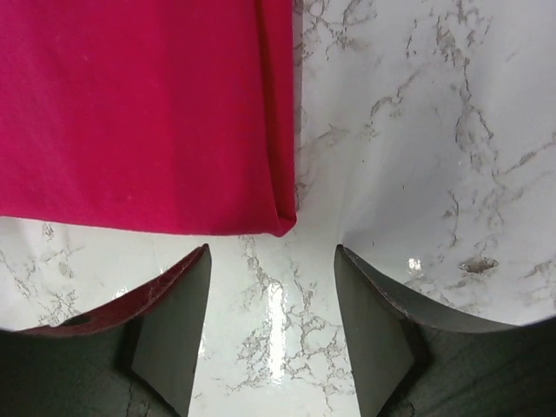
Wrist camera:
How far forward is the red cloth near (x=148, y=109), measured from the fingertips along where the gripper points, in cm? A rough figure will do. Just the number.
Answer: 4
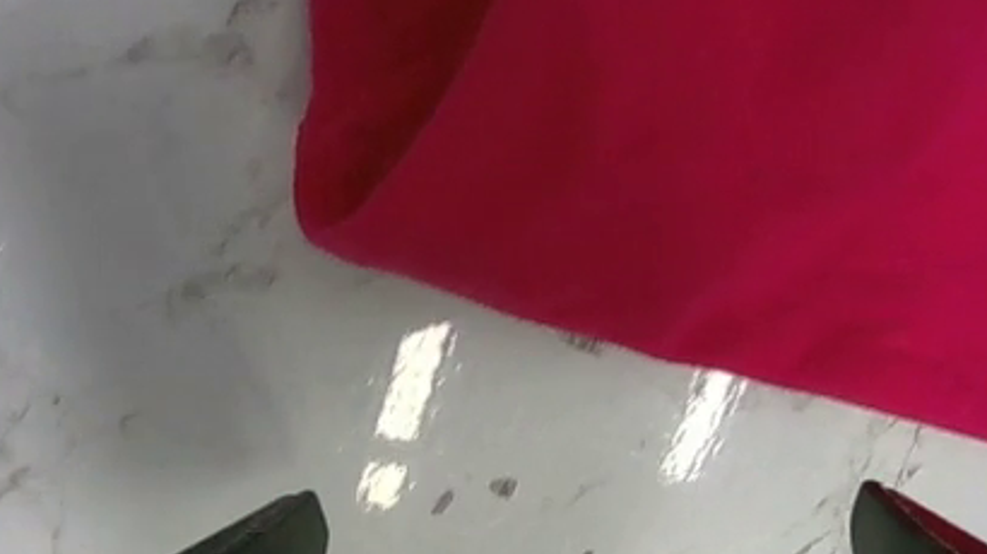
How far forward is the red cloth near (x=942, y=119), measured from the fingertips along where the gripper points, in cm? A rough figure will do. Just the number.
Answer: 7
